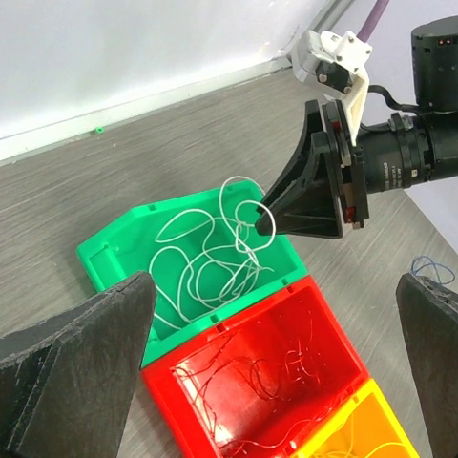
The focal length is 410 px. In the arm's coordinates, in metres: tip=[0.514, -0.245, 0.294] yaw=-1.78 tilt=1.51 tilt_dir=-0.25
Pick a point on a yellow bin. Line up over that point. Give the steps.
Yellow bin: at (362, 433)
Spot straight below the gripper: (109, 419)
Gap right in the picture ≈ 0.248 m
Gap up in the picture ≈ 0.007 m (as if seen from straight overhead; perspective puts the point's pixel below the landing spot)
Picture right, in the arm's axes = (cos(yaw), sin(yaw)) = (cos(-1.78), sin(-1.78)) = (-0.208, -0.978)
Picture up, in the arm's axes = (-sin(yaw), cos(yaw)) = (0.978, -0.208)
Move = gap right · picture right + gap up · picture up = 0.248 · (-0.208, -0.978) + 0.007 · (0.978, -0.208) = (-0.045, -0.244) m
Goal = tip + move = (0.514, -0.245) + (-0.045, -0.244) = (0.469, -0.489) m
Length of the move = √((-0.045)² + (-0.244)²) = 0.248 m
Lined up already (within 0.02 m)? 0.248 ≥ 0.02, so no
